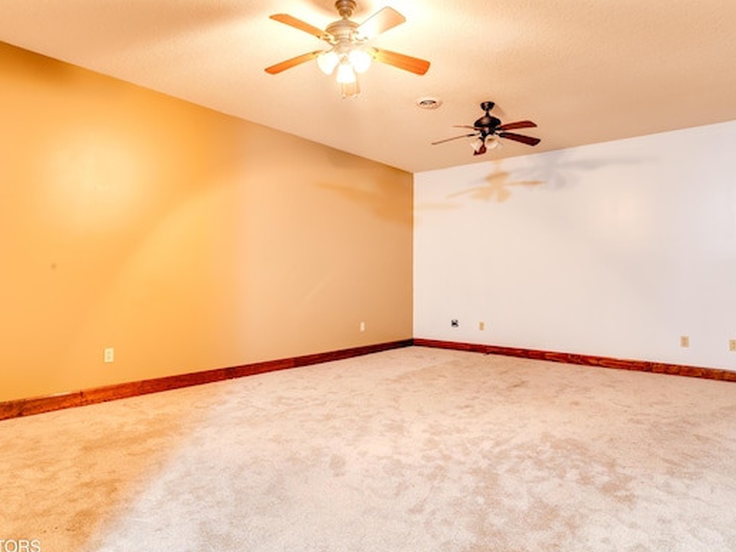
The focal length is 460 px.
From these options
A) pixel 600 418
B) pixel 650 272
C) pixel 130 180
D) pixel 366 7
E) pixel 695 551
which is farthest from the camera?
pixel 650 272

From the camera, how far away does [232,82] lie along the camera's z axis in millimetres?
3953

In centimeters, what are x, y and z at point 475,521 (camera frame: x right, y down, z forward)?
(45, 102, 194)

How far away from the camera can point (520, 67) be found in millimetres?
3655

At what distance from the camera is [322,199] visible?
577 centimetres

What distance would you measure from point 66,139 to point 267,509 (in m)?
3.31

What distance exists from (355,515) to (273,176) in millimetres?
4009

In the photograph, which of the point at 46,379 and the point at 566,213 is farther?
the point at 566,213

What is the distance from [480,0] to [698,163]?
3.62m

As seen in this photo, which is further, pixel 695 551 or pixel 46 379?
pixel 46 379

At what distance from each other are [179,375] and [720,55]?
516 cm

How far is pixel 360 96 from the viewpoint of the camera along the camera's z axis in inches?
166

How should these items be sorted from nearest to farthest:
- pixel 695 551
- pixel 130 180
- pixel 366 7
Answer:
pixel 695 551, pixel 366 7, pixel 130 180

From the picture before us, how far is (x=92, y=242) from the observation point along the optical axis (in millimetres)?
3816

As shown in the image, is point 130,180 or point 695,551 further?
point 130,180

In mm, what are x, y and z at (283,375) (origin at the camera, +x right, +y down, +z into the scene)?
(-891, 1048, 4923)

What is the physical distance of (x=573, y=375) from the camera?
16.3 ft

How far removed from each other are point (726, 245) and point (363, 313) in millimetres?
4141

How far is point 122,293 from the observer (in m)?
4.00

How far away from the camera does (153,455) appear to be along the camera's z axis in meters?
2.67

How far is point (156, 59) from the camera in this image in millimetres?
3563

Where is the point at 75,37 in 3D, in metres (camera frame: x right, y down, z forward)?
(-2.07, -1.68, 3.26)

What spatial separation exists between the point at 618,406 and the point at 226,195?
4.07 metres
